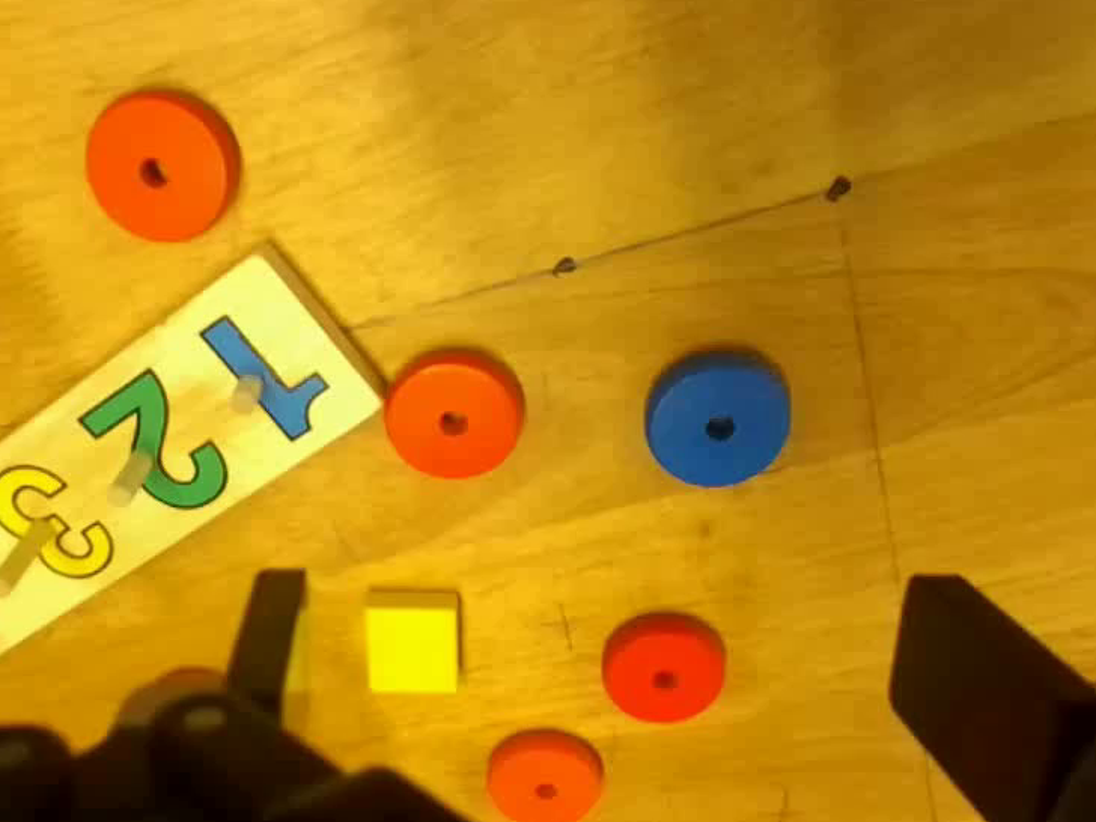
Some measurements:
[request] Which is more close to camera, the orange disc at (x=164, y=160) or the red disc at (x=667, y=649)? Tell me briefly.
[reply] I'd say the orange disc.
[request] What would you say the width of the small yellow square block at (x=413, y=627) is? Tell me briefly.
[reply] Around 0.028 m across.
[request] Is the orange disc at (x=164, y=160) small enough across to fit a 0.063 m opening? Yes or no?
[reply] yes
[request] Give me the width of the red disc at (x=667, y=649), please. Tell me briefly.
[reply] Roughly 0.036 m.
[request] Can you measure the small yellow square block at (x=413, y=627) to the number board at (x=151, y=408)? Tell me briefly.
[reply] About 0.102 m, straight-line.
[request] I'm wondering how far the red disc at (x=667, y=649) is from the orange disc at (x=164, y=160). Tell me briefly.
[reply] 0.199 m or so.
